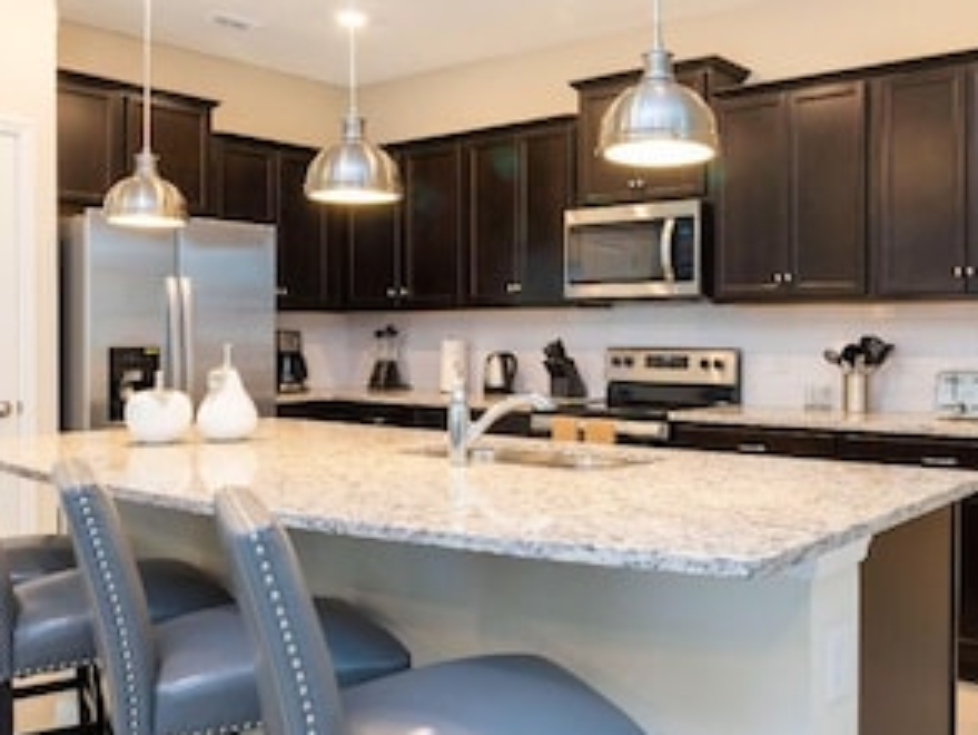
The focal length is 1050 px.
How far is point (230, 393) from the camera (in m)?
3.039
